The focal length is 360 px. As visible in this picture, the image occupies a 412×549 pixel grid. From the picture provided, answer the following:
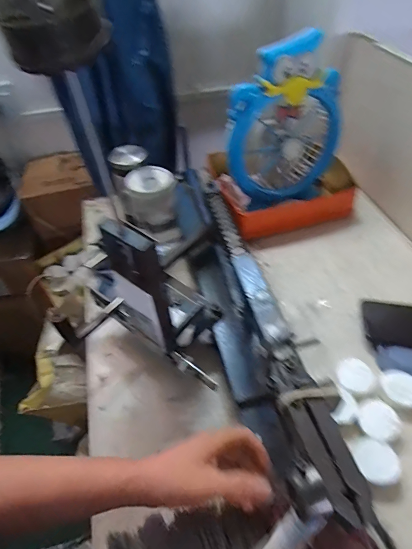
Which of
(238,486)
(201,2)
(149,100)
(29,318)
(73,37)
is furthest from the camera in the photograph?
(29,318)

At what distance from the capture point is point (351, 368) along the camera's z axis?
19.02 inches

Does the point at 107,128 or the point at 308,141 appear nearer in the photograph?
the point at 308,141

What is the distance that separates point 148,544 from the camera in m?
0.37

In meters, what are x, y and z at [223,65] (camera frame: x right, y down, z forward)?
(0.047, -0.580, 0.986)

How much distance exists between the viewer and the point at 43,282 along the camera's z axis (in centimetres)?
98.1

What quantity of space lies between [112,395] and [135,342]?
8.5cm

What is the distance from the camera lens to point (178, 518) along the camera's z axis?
15.03 inches

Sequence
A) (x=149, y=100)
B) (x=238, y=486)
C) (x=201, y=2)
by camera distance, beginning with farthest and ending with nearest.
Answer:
(x=201, y=2) → (x=149, y=100) → (x=238, y=486)

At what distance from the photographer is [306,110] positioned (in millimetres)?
665

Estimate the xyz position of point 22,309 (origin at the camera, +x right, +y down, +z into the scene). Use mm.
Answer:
(-602, 113, 1164)

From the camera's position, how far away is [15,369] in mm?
1224

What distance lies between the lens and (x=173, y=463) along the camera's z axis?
32.6cm

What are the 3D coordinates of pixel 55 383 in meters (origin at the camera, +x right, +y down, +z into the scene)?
(-0.275, 0.199, 0.650)

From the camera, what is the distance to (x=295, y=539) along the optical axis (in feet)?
0.96

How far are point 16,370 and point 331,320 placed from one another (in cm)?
110.5

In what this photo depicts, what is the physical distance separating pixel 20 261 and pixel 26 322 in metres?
0.27

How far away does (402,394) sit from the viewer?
458 mm

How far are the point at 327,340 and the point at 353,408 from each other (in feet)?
0.37

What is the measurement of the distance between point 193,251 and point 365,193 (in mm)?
383

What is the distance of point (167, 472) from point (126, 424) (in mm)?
166

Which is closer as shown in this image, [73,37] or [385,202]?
[73,37]

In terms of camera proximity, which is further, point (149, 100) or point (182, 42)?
point (182, 42)
